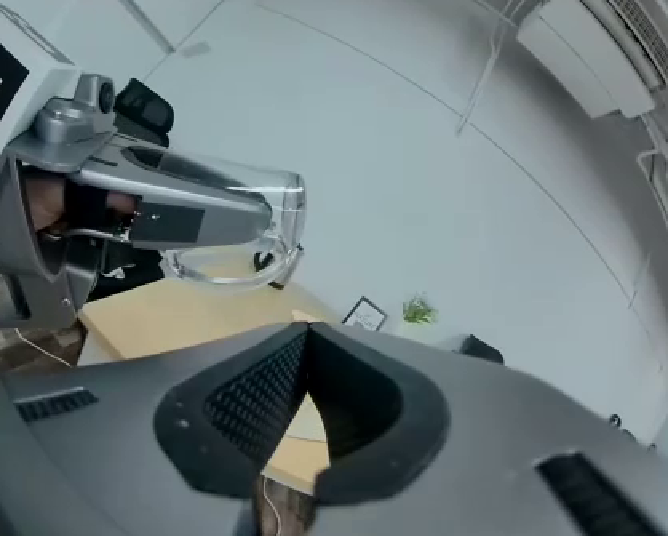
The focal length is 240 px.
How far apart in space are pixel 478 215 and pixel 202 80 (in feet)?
6.426

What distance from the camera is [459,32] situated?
3.655 ft

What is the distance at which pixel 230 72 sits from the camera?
43.50 inches

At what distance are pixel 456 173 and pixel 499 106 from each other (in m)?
0.625

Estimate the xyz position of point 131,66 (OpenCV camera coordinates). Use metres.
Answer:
(-1.189, -1.124, 0.795)

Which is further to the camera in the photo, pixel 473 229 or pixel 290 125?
pixel 473 229

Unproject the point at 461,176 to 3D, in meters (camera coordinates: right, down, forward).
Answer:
(0.775, -0.509, 1.307)

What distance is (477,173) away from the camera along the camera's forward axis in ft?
4.291

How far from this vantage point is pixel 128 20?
1.853ft

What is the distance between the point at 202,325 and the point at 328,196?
93.8 cm

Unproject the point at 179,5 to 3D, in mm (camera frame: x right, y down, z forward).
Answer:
(-897, -1507, 707)

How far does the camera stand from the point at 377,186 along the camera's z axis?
4.238 ft

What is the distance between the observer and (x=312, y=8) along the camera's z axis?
103.8 centimetres

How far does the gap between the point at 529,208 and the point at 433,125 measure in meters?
0.854

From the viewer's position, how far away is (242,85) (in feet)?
3.705

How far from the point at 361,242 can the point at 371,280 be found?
22.4 cm

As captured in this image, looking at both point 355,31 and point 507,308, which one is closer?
point 355,31

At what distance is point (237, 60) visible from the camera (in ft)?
3.573

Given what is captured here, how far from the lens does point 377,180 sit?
128.5cm

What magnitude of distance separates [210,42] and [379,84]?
1.206 metres
